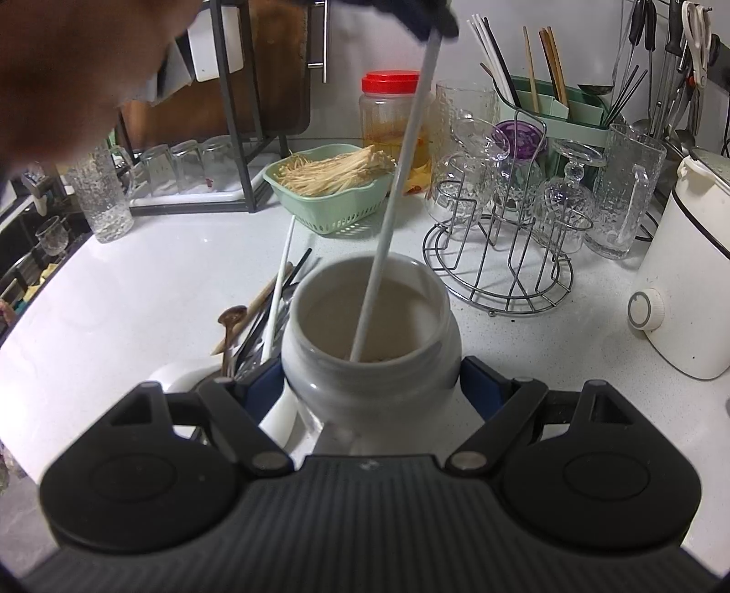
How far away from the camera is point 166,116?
446 mm

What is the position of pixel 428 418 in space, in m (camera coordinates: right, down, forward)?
(0.022, 0.053, 0.121)

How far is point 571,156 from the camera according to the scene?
0.268m

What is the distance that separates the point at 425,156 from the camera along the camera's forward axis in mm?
442

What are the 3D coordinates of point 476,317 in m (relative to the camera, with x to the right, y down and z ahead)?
(0.096, 0.033, 0.293)

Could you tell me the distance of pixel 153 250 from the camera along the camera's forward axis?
0.390m

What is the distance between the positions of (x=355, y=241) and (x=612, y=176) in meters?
0.310

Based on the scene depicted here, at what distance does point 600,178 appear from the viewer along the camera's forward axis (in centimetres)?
31.2

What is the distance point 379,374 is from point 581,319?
270 mm

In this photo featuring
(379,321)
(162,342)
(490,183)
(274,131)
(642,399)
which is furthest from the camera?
(274,131)

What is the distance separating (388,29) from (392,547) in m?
0.533

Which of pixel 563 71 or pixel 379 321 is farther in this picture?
pixel 563 71

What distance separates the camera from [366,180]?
13.85 inches

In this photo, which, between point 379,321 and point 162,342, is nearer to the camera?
point 379,321

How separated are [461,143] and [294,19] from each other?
30.6 cm

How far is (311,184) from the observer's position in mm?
381

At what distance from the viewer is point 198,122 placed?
0.448m
